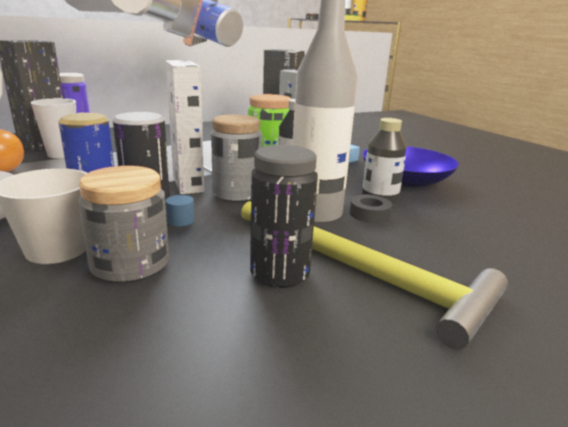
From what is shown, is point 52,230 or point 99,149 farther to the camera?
point 99,149

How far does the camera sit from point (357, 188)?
2.246ft

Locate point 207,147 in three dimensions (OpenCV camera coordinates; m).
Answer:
(-0.161, -0.139, 0.873)

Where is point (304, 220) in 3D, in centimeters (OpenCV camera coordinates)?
(1.9, 0.6, 38.3)

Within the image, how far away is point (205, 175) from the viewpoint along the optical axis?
0.71m

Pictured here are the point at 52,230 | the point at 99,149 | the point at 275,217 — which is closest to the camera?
the point at 275,217

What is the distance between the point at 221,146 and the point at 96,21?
0.69m

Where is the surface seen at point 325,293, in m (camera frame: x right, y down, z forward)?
(0.041, 0.078, 0.407)

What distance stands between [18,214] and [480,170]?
0.76m

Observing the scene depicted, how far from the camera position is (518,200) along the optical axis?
26.35 inches

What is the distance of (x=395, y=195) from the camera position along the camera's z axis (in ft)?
2.06

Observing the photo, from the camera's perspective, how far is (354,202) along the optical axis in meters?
0.58

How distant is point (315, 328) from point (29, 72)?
72.0 centimetres

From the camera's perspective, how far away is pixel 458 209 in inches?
24.40

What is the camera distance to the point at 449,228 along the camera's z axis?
0.56 m

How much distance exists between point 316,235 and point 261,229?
102 mm

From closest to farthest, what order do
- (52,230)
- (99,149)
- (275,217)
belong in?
(275,217) → (52,230) → (99,149)

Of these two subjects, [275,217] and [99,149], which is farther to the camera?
[99,149]

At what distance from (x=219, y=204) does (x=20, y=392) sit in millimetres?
352

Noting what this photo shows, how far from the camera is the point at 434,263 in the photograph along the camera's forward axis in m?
0.47

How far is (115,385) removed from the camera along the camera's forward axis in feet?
0.96

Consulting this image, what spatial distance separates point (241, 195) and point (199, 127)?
0.12 metres
